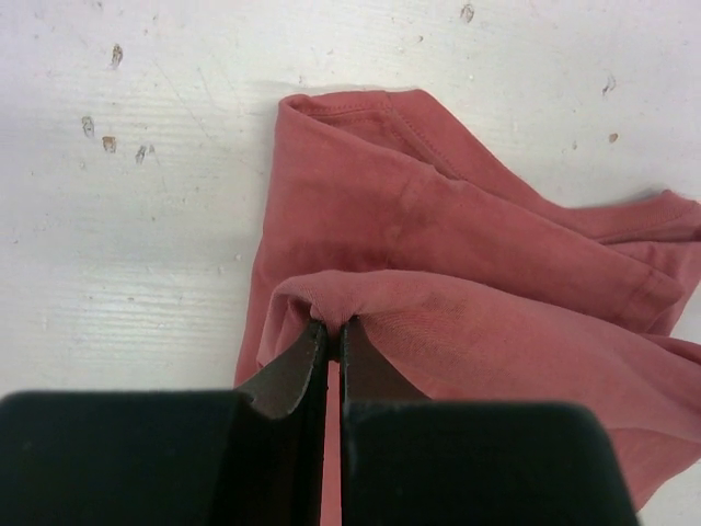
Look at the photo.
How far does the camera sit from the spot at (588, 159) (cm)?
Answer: 23.4 centimeters
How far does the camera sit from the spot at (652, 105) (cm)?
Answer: 23.3 centimeters
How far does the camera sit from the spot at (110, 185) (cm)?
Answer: 19.3 centimeters
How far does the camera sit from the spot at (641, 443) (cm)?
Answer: 22.9 centimeters
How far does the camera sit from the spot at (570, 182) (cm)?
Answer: 23.5 centimeters
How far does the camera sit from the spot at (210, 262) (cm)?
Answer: 20.9 centimeters
